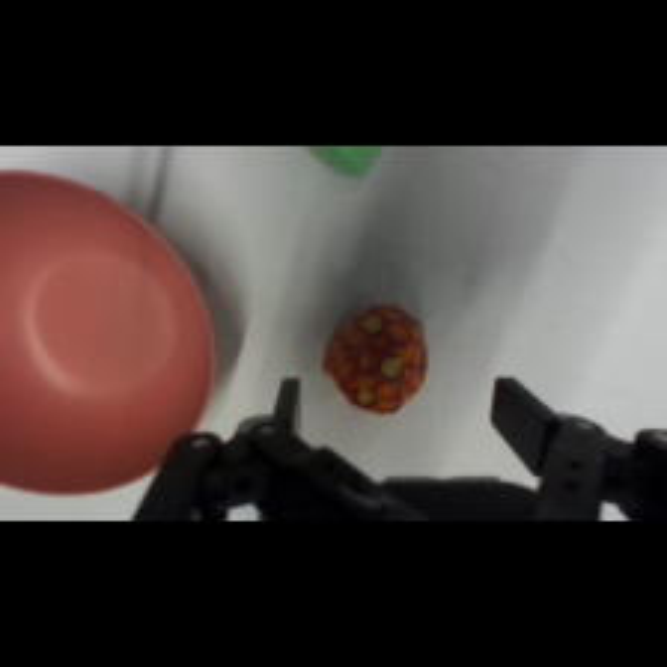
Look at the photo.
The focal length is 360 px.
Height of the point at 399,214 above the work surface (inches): 0
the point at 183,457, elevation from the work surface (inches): 6
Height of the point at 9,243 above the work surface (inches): 1
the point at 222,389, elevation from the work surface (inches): 0
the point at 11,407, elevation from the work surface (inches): 1
